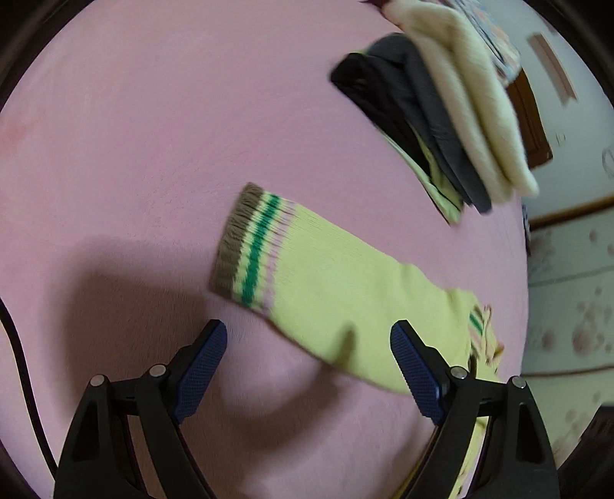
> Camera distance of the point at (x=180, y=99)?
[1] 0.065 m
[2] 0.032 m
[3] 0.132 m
[3]
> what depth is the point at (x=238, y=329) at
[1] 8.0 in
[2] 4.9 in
[2]
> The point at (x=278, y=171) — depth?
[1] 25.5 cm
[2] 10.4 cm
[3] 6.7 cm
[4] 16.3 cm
[4]
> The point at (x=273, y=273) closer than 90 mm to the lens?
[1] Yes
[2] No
[2]
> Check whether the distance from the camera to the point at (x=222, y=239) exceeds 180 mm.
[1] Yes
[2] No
[2]
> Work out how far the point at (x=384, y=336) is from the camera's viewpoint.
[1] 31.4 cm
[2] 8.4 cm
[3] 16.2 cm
[3]
